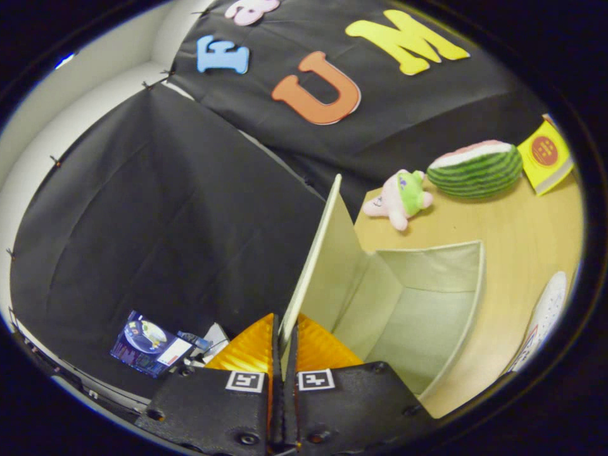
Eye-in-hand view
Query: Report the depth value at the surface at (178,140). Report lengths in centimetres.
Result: 68.0 cm, roughly.
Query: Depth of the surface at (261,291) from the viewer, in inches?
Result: It's 35.4 in away.
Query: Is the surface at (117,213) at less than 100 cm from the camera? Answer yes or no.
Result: yes
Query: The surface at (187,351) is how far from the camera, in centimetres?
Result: Roughly 61.9 cm from the viewpoint.
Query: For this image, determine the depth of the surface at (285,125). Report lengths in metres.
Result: Close to 0.743 m.
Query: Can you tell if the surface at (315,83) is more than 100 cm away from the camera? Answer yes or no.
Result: no
